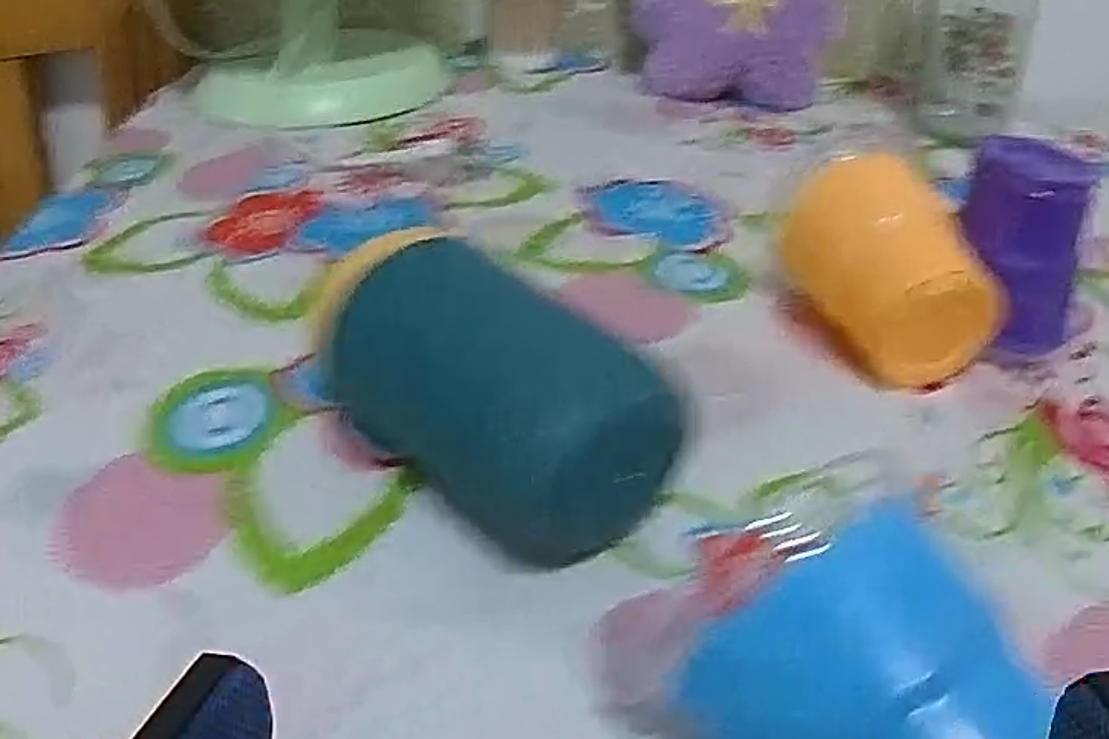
**Question:** If I put my fingers on the right side of the teal cup at (497,419), from the camera's view, are they between the teal cup at (497,419) and the orange cup at (894,279)?
**Answer:** yes

**Question:** If the upside-down purple cup at (1027,239) were moved to exactly where the light blue cup at (866,727) is, would it look smaller in the photo?
**Answer:** no

**Question:** Which image half, right or left, should the arm drop a lid in so it shares a side with the upside-down purple cup at (1027,239)?
**Answer:** right

**Question:** From the camera's view, would pushing the teal cup at (497,419) on its right side make it slide toward the light blue cup at (866,727)?
**Answer:** no

**Question:** Which way should I slide the crop box to centre the orange cup at (894,279), right or left?
**Answer:** right

